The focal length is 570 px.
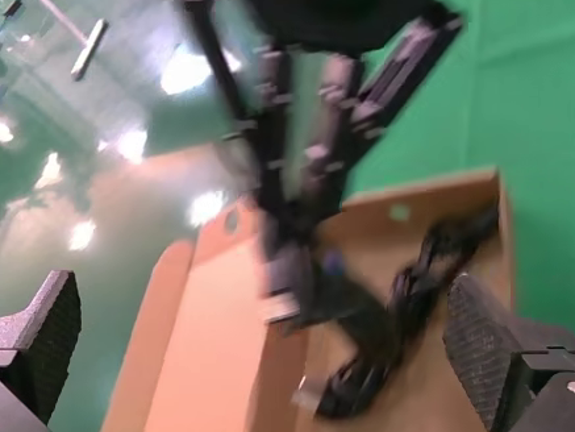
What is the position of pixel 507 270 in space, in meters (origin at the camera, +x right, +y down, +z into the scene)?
(0.147, 0.038, 0.402)

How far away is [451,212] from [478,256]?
0.132 ft

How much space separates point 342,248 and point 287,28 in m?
0.317

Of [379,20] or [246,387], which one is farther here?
[246,387]

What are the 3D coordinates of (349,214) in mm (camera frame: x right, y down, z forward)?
(52, -1, 506)

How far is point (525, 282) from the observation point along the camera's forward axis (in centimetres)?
43.8

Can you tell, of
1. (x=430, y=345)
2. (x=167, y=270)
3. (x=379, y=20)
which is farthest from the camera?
(x=167, y=270)

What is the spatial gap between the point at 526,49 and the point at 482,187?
7.85 inches

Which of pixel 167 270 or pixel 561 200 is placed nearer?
pixel 561 200

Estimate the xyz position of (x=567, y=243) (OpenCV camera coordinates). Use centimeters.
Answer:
(20.3, 2.1, 44.0)

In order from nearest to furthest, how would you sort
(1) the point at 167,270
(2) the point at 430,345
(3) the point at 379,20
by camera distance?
(3) the point at 379,20
(2) the point at 430,345
(1) the point at 167,270

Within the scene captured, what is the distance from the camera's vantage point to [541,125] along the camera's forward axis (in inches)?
20.17

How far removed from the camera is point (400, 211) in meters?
0.488

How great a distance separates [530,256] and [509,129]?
132 millimetres

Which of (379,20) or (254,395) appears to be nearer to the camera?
(379,20)

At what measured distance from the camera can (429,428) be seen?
40.8 cm

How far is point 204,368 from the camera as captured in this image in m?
0.533

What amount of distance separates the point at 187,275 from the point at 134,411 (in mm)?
159

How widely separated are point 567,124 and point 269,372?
1.043 feet

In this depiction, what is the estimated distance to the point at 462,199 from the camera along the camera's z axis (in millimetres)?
462

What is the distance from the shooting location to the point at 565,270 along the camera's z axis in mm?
429

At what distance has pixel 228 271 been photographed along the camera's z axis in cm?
58.2

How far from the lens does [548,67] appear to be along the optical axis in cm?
54.6
